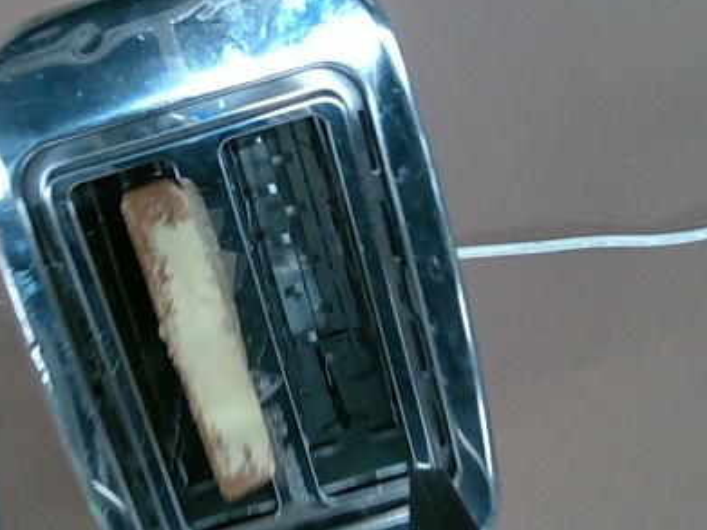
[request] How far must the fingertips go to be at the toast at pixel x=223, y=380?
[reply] The gap is 5.5 cm.
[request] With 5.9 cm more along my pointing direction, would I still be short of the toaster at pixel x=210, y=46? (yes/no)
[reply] Yes
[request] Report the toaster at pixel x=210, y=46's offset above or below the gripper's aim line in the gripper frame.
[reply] Move 11.1 cm up.
